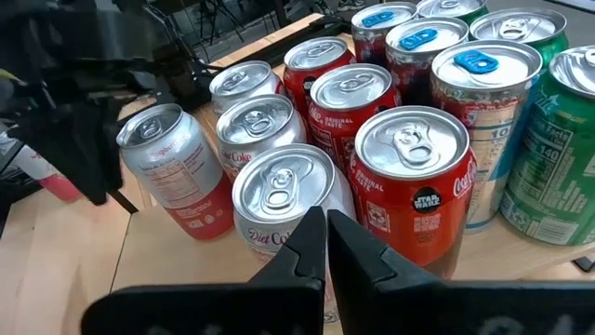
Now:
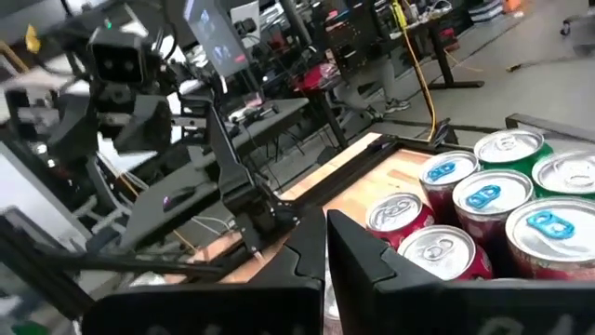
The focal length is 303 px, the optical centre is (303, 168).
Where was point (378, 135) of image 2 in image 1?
[324, 16]
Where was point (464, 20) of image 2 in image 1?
out of view
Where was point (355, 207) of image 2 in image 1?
hidden
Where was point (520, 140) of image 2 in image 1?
[463, 1]
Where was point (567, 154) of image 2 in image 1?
[507, 14]
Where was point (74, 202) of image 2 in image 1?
out of view
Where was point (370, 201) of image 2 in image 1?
hidden
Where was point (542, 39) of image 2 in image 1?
out of view
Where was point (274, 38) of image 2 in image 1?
out of view
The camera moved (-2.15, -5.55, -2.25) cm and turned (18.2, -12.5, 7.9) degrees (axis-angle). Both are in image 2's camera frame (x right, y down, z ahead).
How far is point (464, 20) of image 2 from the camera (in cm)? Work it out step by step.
In image 1: out of view, so can't triangulate
Depth ≈ 451.3 cm
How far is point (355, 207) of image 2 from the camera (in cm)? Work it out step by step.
In image 1: hidden, so can't triangulate
Depth ≈ 61.8 cm
